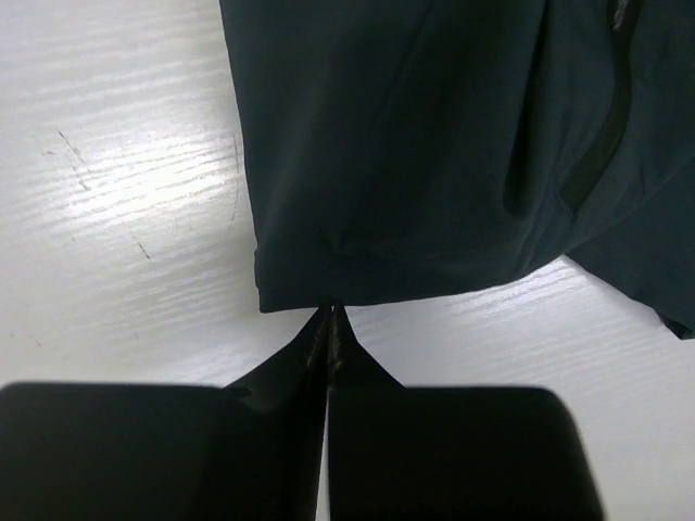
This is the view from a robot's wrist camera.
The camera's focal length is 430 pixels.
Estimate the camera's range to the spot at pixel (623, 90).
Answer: Roughly 162 mm.
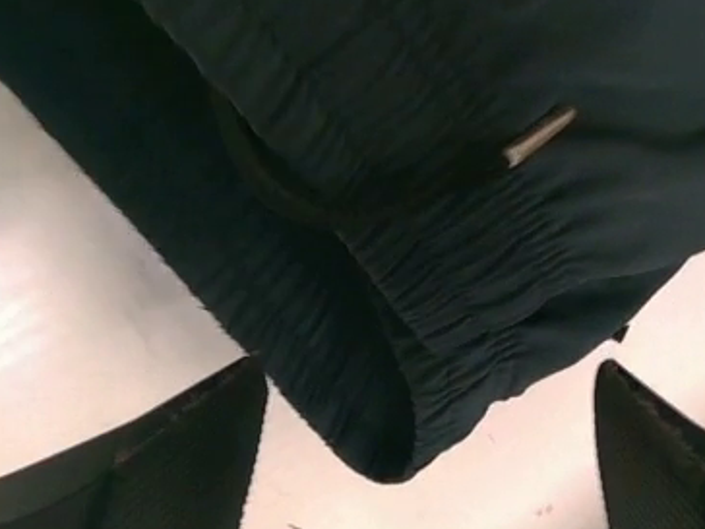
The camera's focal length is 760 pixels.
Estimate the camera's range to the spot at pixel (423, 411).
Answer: Roughly 181 mm.
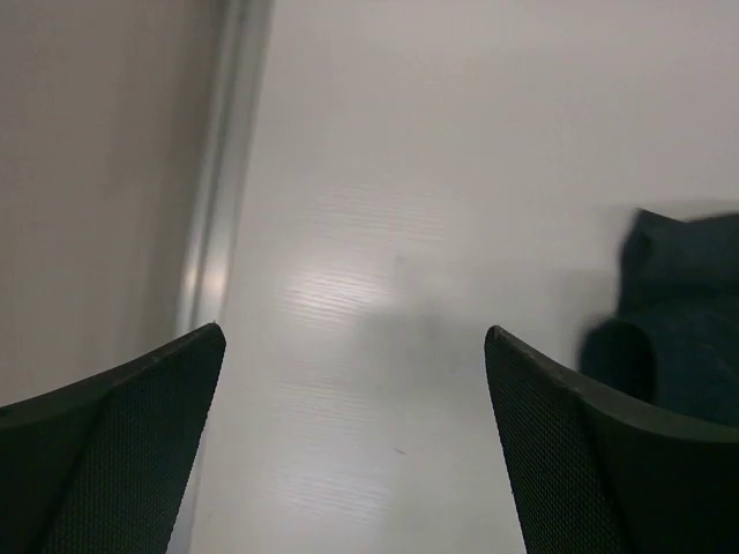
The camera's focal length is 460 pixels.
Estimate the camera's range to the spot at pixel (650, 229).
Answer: Roughly 374 mm.
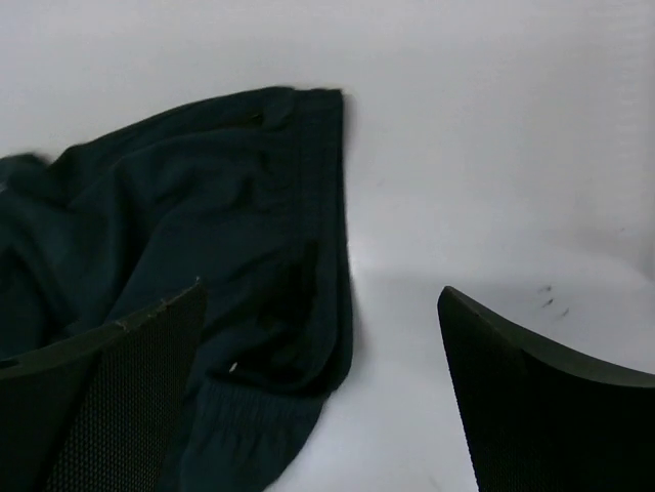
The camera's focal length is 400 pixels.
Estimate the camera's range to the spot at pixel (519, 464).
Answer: Roughly 83 mm.
